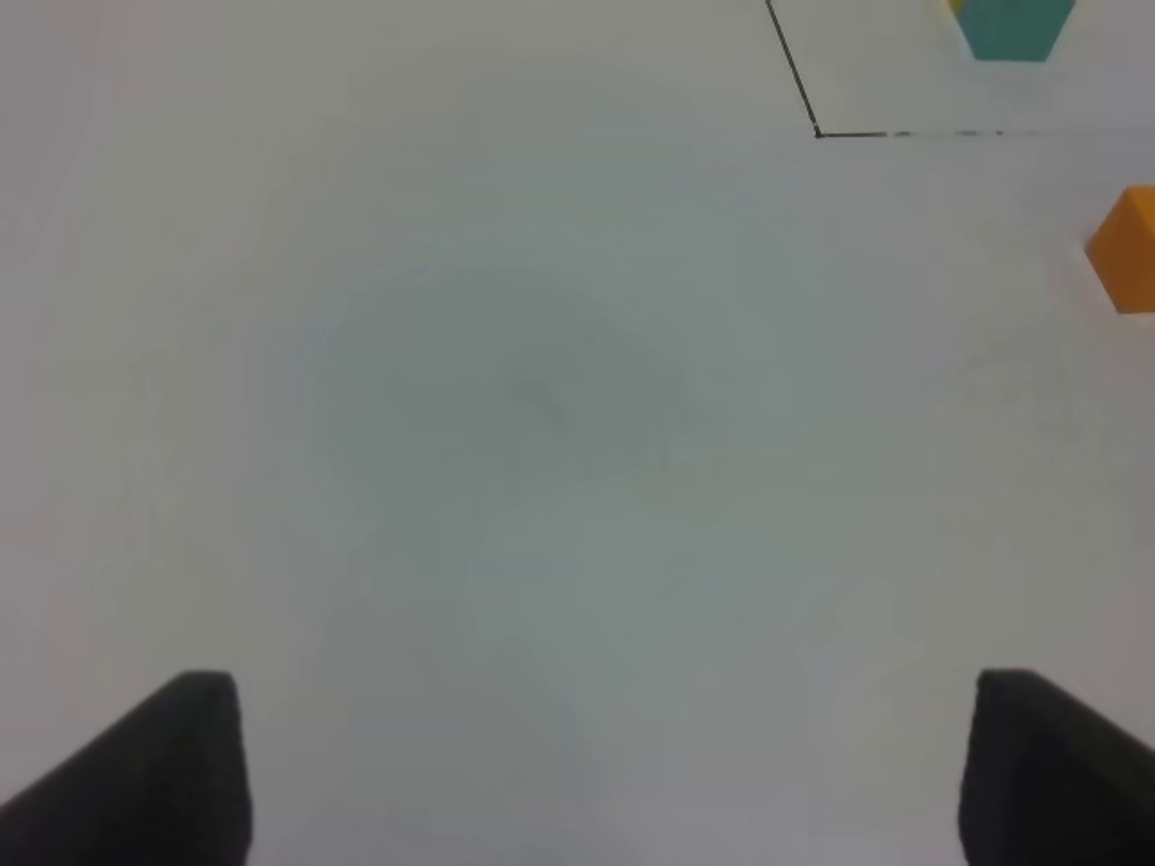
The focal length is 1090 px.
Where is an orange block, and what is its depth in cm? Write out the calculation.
Pixel: (1121, 251)
Endpoints: (1120, 199), (1120, 311)
Span in pixels = 311 - 199 = 112 px
Actual span: about 4.9 cm
Distance = focal length * actual span / span in pixels = 1090 * 4.9 / 112 = 47.7 cm
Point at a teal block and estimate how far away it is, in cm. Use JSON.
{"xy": [1000, 27], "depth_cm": 57.1}
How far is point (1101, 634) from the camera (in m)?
0.395
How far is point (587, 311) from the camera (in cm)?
46.0
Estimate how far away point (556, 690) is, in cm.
36.3
